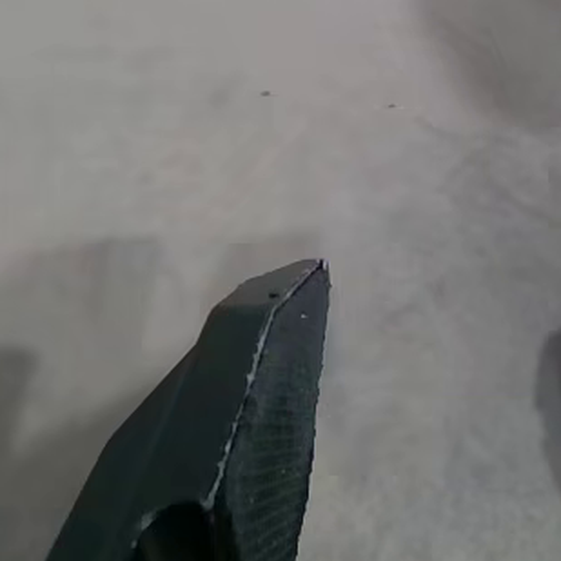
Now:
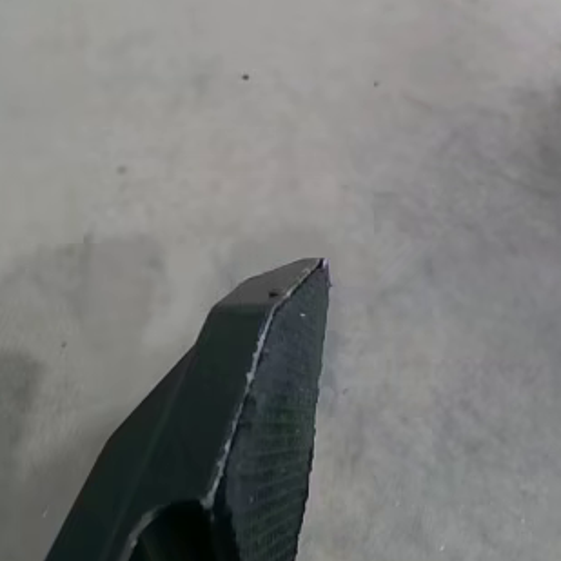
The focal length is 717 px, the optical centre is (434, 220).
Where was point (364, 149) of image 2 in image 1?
[377, 168]
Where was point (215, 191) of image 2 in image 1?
[230, 203]
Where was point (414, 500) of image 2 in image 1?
[422, 519]
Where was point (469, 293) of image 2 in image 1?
[478, 314]
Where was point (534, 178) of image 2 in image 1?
[543, 204]
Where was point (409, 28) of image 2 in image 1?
[423, 52]
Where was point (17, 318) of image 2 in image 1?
[31, 319]
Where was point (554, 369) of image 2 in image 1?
out of view
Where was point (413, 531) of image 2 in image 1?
[420, 550]
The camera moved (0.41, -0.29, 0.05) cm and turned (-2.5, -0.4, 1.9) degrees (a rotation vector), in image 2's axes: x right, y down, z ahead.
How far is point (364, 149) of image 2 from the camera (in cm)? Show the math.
In image 1: (377, 168)
Lens distortion: small
With the camera's turn undone = (377, 168) rotated by (2.5, 0.4, -1.9) degrees = (380, 138)
Shift in x = 380 - 364 = 16 px
Pixels from centre = 380 - 434 = -54 px
Depth = (focal length × move right - pixels from centre × move ahead) / shift = (717 × 0.41 - (-54) × 0.05) / 16 = (293.97 - (-2.7)) / 16 = 296.67 / 16 = 18.5 cm
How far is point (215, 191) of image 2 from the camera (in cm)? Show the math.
In image 1: (230, 203)
Lens distortion: small
With the camera's turn undone = (230, 203) rotated by (2.5, 0.4, -1.9) degrees = (234, 178)
Shift in x = 234 - 215 = 19 px
Pixels from centre = 234 - 434 = -200 px
Depth = (focal length × move right - pixels from centre × move ahead) / shift = (717 × 0.41 - (-200) × 0.05) / 19 = (293.97 - (-10)) / 19 = 303.97 / 19 = 16.0 cm
